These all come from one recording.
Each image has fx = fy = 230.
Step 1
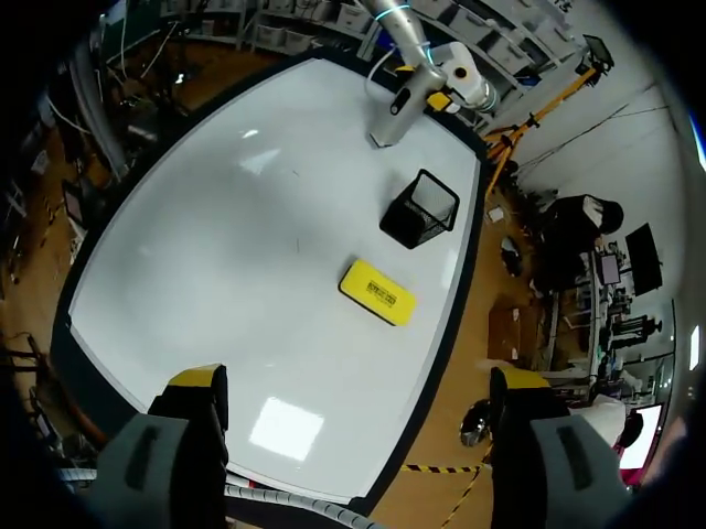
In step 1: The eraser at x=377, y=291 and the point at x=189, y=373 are 268 millimetres apart.
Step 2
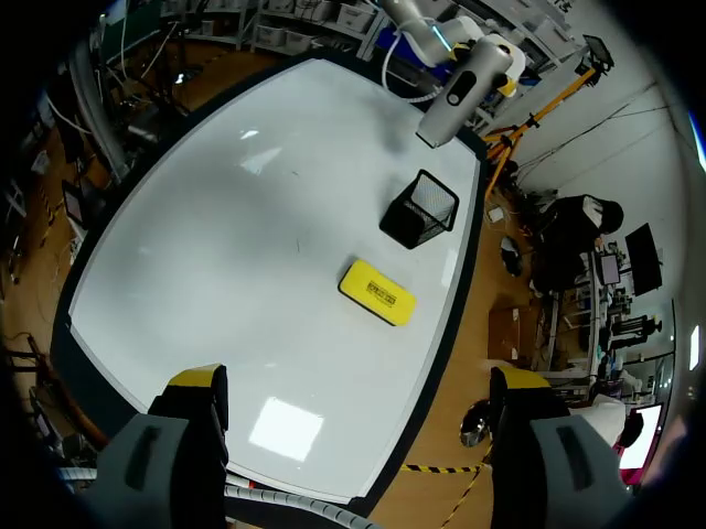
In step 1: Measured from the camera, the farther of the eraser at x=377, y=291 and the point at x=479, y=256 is the point at x=479, y=256.
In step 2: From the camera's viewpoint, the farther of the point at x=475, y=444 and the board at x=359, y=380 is the point at x=475, y=444.
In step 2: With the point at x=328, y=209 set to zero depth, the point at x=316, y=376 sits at -68 millimetres.
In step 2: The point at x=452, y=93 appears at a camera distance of 210 millimetres.
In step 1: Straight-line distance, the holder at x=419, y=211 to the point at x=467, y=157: 411 millimetres.
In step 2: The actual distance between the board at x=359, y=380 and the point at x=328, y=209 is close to 259 millimetres.
